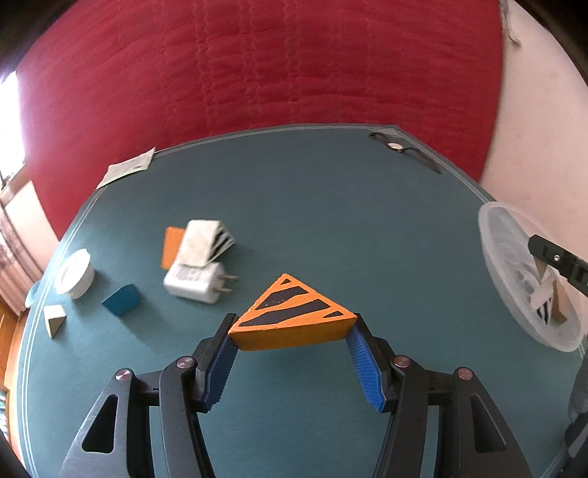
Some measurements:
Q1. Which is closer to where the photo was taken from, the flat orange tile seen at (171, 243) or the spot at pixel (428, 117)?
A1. flat orange tile seen at (171, 243)

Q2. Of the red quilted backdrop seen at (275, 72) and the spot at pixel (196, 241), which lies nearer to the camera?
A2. spot at pixel (196, 241)

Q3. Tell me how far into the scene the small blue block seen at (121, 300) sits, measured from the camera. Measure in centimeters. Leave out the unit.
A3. 15.1

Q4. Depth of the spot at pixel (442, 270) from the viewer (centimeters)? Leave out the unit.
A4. 18.4

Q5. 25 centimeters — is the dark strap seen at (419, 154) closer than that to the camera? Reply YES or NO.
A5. NO.

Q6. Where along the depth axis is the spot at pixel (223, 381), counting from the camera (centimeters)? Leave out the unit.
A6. 8.2

